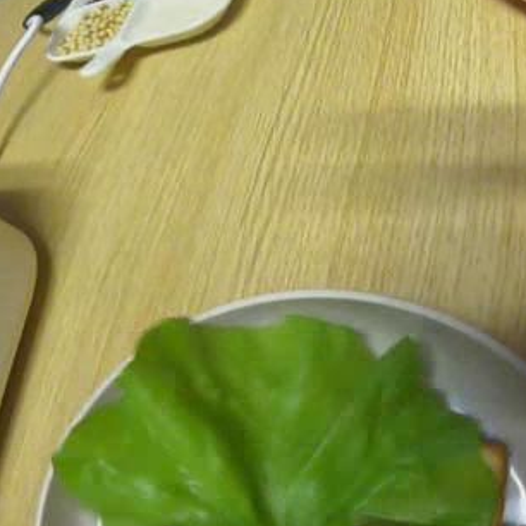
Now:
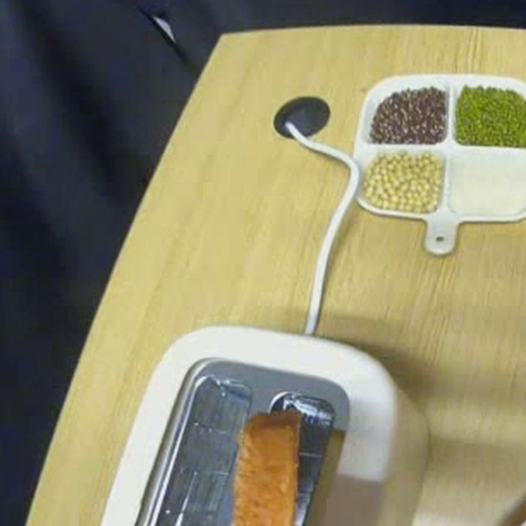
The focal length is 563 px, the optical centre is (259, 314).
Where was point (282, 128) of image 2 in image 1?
[29, 21]
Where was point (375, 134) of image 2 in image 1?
[90, 0]
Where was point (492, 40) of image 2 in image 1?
out of view
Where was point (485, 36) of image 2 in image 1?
out of view
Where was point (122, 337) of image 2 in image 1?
out of view
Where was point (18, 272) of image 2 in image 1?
out of view
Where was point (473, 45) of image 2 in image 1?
out of view
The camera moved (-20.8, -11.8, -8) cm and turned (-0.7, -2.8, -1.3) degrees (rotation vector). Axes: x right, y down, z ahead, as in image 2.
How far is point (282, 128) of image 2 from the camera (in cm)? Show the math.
Same point in image 1: (29, 21)
Lens distortion: too large to triangulate
Depth: about 51.3 cm
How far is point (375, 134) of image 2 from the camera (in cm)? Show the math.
Same point in image 1: (90, 0)
Lens distortion: too large to triangulate
Depth: about 45.5 cm
